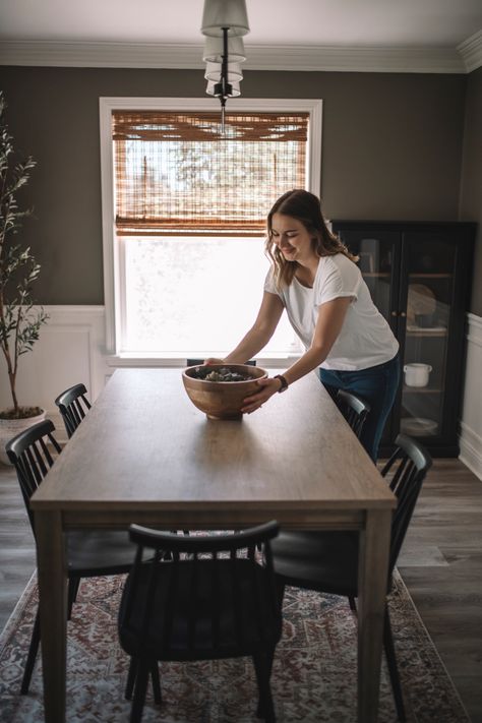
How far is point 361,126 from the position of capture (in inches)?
167

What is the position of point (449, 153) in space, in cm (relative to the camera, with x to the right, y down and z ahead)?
(128, -128, 427)

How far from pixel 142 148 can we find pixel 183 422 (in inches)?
97.5

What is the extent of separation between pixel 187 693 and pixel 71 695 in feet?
1.14

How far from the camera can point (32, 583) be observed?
272 cm

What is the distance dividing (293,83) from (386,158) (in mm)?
722

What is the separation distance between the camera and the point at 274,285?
2.71 m

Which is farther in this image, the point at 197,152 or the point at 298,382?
the point at 197,152

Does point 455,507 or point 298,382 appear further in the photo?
point 455,507

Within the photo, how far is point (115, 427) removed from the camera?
2.21m

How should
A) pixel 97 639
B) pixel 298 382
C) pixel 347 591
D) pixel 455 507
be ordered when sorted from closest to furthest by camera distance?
pixel 347 591, pixel 97 639, pixel 298 382, pixel 455 507

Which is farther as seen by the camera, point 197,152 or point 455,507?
point 197,152

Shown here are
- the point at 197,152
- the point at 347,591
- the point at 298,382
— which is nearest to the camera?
the point at 347,591

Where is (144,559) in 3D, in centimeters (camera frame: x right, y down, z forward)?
(-28, 58, 205)

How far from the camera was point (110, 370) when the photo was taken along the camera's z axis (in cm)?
445

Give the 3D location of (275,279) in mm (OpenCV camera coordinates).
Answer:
(132, -319, 2689)

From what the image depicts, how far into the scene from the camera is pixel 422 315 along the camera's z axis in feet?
13.8

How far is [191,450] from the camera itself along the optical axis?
1981mm

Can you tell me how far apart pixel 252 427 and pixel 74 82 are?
2.86 metres

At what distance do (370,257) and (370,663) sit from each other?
9.01 ft

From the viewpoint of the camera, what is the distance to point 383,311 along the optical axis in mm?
4129

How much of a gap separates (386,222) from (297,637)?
245cm

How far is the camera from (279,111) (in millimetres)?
4195
